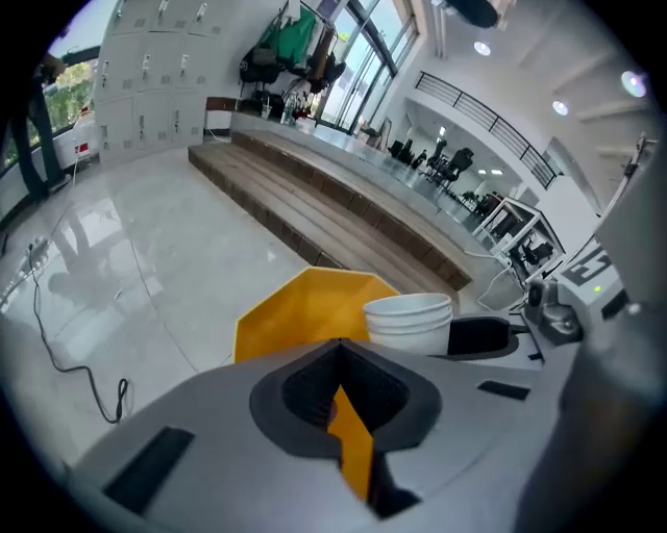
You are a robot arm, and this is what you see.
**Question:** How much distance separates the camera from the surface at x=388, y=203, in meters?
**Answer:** 0.754 meters from the camera.

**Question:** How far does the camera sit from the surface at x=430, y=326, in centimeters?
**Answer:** Approximately 10.2 centimeters.

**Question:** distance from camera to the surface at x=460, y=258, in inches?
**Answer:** 27.3 inches, roughly.

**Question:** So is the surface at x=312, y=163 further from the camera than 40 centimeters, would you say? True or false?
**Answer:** True

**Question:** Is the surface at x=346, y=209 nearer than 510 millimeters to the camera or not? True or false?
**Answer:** False

